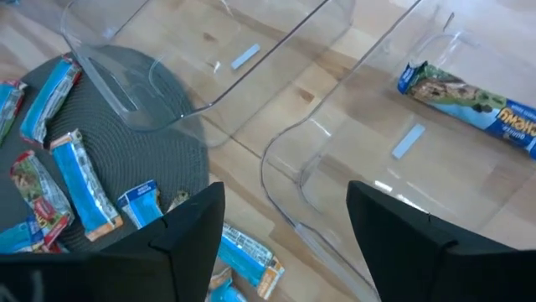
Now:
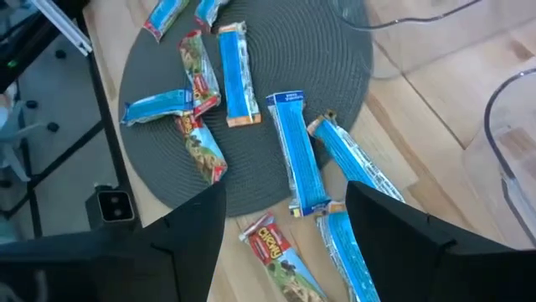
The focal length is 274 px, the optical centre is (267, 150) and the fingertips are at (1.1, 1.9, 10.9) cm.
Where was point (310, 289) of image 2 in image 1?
out of view
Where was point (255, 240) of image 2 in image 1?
out of view
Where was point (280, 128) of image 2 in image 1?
[139, 225]
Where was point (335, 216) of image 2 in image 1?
[218, 291]
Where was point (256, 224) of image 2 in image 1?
out of view
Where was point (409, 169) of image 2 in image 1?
[264, 218]
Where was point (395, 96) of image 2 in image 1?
[231, 157]
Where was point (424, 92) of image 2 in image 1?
[252, 147]
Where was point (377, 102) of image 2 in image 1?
[219, 168]
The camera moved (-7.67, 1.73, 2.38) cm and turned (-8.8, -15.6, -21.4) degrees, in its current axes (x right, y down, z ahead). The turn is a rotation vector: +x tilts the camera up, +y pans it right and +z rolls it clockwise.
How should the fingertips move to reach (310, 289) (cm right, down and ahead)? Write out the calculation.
Match in image 1: out of view, so can't triangulate
Estimated depth ≈ 26.3 cm
Right of the camera = (x − centre x) × depth / focal length = (310 − 267) × 26.3 / 274 = 4.1 cm
Down from the camera = (y − centre y) × depth / focal length = (289 − 150) × 26.3 / 274 = 13.3 cm
Offset = (right, down, depth) − fingertips = (4.1, 13.3, 26.3) − (1.1, 1.9, 10.9) = (3.0, 11.4, 15.4) cm
Is that point where the fingertips would close? no
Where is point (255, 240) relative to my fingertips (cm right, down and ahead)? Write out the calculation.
Match in image 1: out of view, so can't triangulate
Estimated depth ≈ 28.4 cm
Right of the camera = (x − centre x) × depth / focal length = (255 − 267) × 28.4 / 274 = -1.2 cm
Down from the camera = (y − centre y) × depth / focal length = (240 − 150) × 28.4 / 274 = 9.3 cm
Offset = (right, down, depth) − fingertips = (-1.2, 9.3, 28.4) − (1.1, 1.9, 10.9) = (-2.3, 7.4, 17.5) cm
Is that point where the fingertips would close? no
